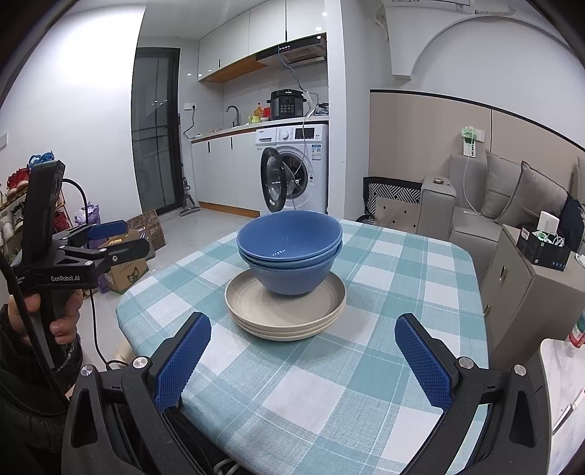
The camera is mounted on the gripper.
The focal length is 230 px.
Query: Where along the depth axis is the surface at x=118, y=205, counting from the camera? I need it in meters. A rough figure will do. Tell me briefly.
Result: Roughly 1.3 m.
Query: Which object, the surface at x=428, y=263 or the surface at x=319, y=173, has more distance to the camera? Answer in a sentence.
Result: The surface at x=319, y=173 is further away.
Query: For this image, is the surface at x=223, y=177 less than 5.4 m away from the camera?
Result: Yep
